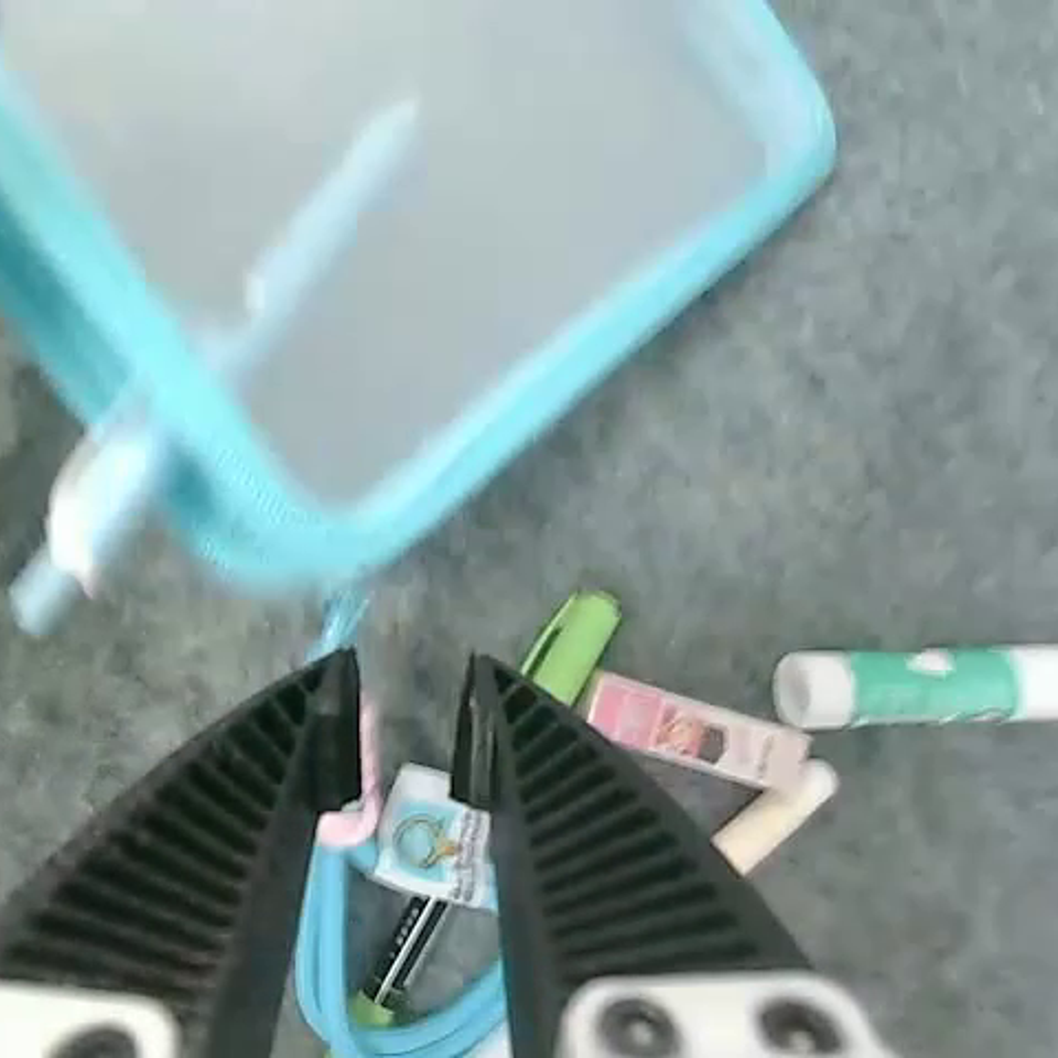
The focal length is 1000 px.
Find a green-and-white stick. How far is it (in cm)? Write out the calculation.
Location: (933, 686)
Edge pixels: (934, 649), (936, 722)
Span in the image = √((936 − 934)² + (722 − 649)²) = 73 px
True span ≈ 1.9 cm
Distance from the camera = focal length × true span ÷ span in the image = 1000 × 1.9 ÷ 73 = 26.0 cm
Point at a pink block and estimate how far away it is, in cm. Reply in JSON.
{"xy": [695, 735], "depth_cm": 25.3}
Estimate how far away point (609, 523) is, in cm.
26.8
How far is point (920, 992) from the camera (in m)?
0.269
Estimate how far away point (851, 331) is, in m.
0.279
